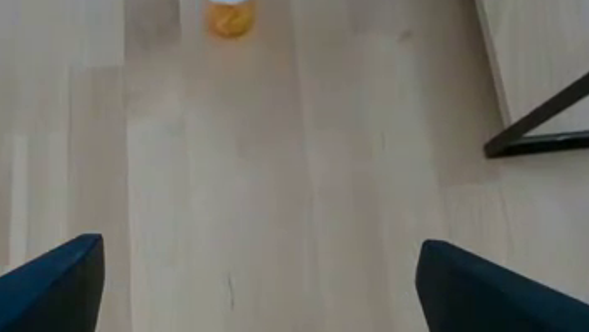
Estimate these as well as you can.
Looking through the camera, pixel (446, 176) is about 43.0 centimetres away.
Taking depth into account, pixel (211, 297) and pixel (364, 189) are 14.1 centimetres apart.
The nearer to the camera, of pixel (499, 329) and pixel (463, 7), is pixel (499, 329).
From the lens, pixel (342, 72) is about 44.5 centimetres away.
